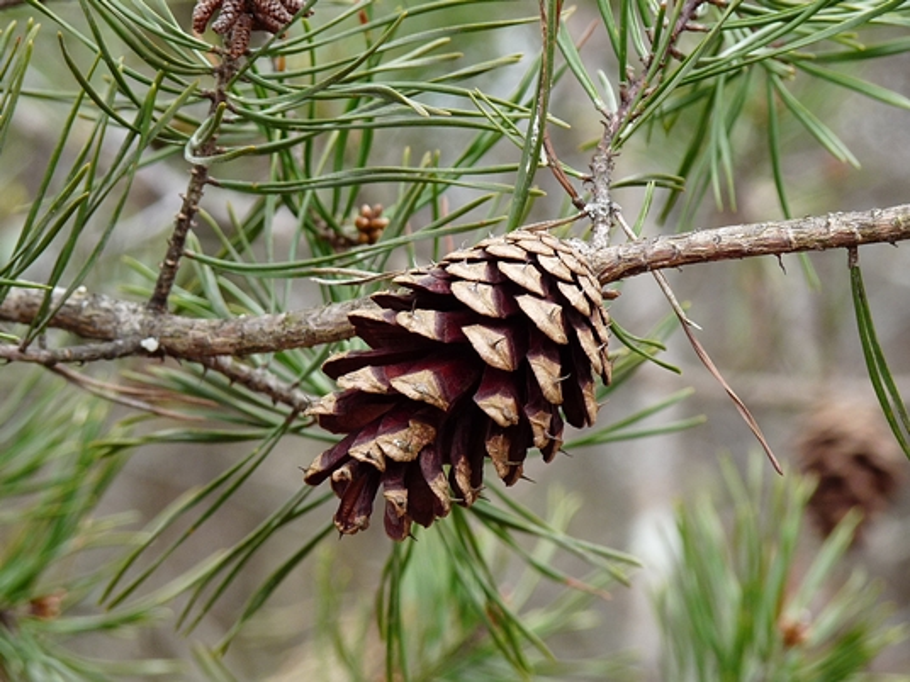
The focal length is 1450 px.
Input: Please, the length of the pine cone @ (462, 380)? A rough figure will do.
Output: Around 5 centimeters.
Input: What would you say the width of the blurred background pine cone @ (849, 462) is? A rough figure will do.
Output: Around 4 centimeters.
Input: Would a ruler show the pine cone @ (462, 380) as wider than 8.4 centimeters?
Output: No.
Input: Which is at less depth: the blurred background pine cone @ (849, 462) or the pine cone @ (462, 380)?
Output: The pine cone.
